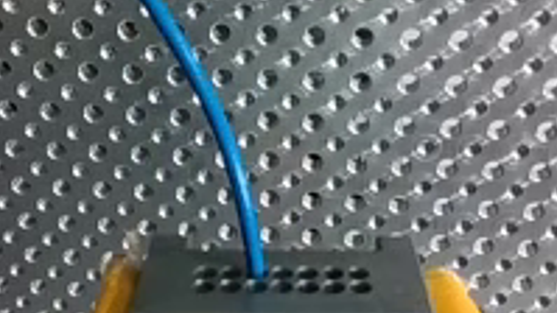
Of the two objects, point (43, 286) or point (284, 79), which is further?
point (43, 286)

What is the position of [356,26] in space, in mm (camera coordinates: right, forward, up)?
(32, 350, 54)

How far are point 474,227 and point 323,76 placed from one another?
0.332 ft

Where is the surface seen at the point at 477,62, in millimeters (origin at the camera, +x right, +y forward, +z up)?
(83, 355, 39)

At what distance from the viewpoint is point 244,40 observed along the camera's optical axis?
0.36 meters

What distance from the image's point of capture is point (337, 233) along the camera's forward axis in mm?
397

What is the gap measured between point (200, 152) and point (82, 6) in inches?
3.23

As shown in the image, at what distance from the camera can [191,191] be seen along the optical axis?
39.9cm

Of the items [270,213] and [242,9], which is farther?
[270,213]

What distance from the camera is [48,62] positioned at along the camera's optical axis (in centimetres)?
37.2

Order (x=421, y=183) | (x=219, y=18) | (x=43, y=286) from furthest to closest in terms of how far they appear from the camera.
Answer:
1. (x=43, y=286)
2. (x=421, y=183)
3. (x=219, y=18)

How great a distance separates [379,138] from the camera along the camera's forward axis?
37.2cm

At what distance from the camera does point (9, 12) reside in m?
0.36

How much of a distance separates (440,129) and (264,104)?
78 millimetres

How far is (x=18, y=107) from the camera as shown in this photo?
38.4 cm

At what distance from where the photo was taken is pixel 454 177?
377mm

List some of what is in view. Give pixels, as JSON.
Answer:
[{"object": "blue cable", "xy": [186, 65]}, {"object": "grey perforated connector", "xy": [284, 300]}]

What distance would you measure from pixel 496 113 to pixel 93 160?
0.18 meters
